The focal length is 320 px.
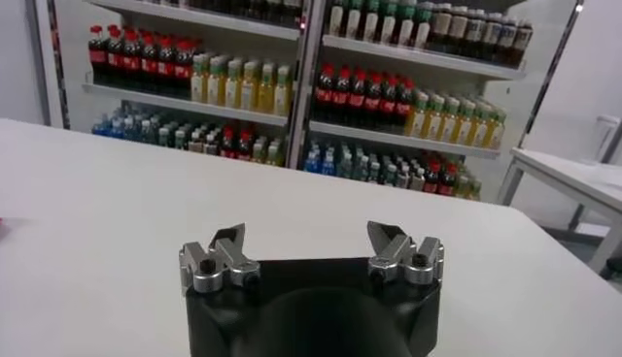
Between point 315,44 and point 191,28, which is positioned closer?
point 315,44

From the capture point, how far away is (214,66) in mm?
1368

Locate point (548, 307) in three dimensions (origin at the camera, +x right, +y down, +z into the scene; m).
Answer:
(0.290, 0.155, 0.397)

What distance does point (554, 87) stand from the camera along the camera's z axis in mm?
1870

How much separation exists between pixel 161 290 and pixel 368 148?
146.3cm

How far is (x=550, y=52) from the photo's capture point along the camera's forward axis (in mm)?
1394

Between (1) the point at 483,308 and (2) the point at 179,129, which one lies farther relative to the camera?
(2) the point at 179,129

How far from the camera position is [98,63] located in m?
1.36

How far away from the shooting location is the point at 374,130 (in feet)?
4.70

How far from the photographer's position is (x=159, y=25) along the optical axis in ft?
5.17

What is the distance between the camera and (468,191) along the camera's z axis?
1537 millimetres

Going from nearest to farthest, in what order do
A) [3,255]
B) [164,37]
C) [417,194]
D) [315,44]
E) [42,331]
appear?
[42,331]
[3,255]
[417,194]
[315,44]
[164,37]

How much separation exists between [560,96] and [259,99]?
1.77 metres

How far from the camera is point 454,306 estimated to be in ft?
1.21

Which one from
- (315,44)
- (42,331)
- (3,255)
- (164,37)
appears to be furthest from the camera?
(164,37)

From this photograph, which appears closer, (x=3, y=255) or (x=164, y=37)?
(x=3, y=255)

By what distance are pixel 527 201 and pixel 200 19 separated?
7.547 feet

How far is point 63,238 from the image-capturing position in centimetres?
36.2

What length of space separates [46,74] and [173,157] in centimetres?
202.4

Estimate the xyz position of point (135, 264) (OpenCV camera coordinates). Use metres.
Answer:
(-0.193, 0.088, 0.344)

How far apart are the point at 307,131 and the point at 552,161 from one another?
961 millimetres

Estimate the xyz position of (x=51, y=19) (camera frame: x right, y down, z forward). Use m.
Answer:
(-0.994, -0.612, 1.207)

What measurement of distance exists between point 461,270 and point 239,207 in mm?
329
